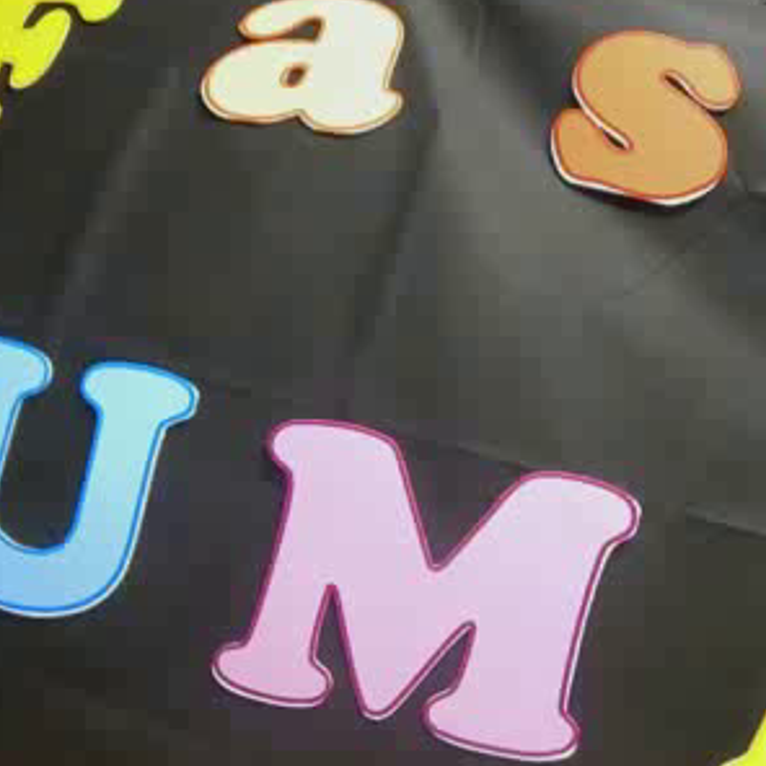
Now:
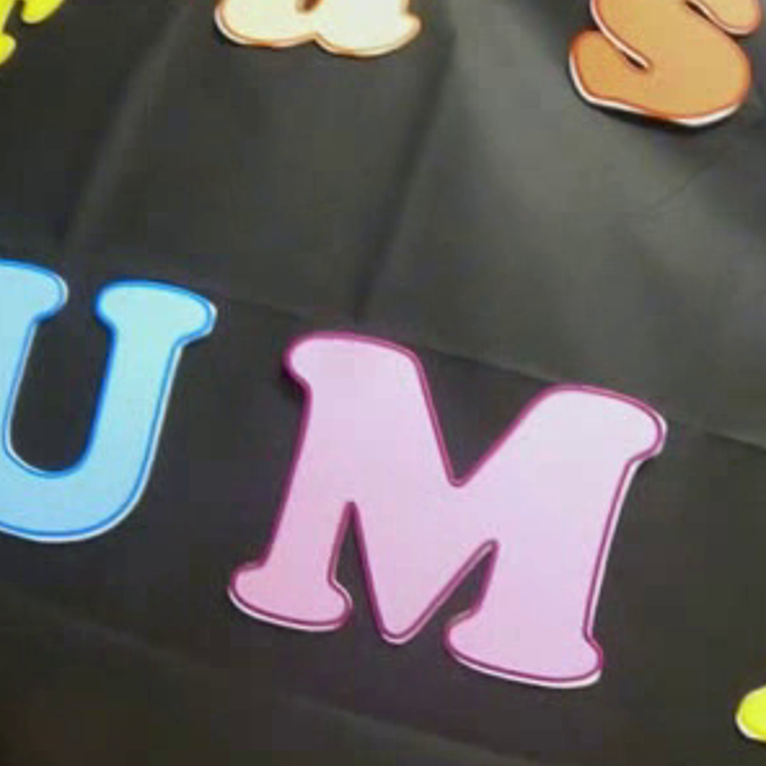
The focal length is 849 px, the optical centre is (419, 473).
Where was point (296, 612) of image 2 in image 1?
[278, 689]
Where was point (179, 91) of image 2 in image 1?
[165, 164]
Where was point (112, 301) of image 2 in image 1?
[97, 381]
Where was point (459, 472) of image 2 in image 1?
[438, 556]
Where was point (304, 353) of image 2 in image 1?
[285, 438]
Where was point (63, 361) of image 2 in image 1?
[48, 438]
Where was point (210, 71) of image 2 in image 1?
[195, 143]
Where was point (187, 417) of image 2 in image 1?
[171, 499]
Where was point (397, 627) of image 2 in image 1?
[377, 704]
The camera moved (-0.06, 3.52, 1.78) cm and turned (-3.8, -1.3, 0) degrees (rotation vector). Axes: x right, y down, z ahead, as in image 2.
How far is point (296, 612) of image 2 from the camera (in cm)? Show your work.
In image 1: (278, 689)
Lens distortion: too large to triangulate
Depth ≈ 81.2 cm
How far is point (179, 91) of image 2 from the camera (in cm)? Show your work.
In image 1: (165, 164)
Lens distortion: too large to triangulate
Depth ≈ 84.6 cm
